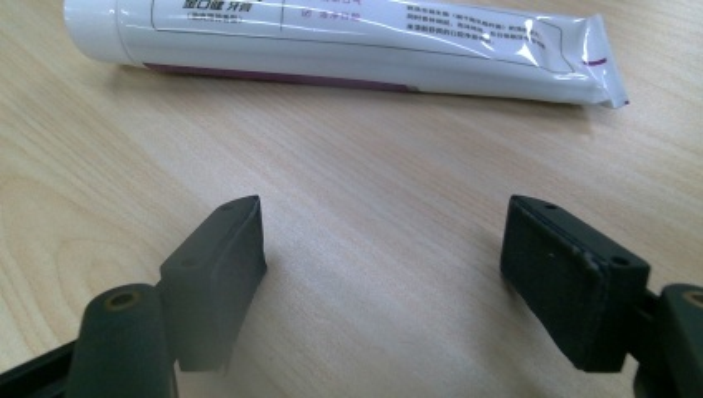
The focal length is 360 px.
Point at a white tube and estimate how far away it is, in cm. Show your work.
Position in the image: (332, 40)
Edge pixels: (64, 17), (614, 61)
Span in pixels = √((614 − 64)² + (61 − 17)²) = 552 px
True span ≈ 19.9 cm
Depth = focal length × true span ÷ span in pixels = 360 × 19.9 ÷ 552 = 13.0 cm
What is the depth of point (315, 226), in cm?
11.3
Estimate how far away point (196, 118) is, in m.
0.136
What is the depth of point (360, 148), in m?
0.128
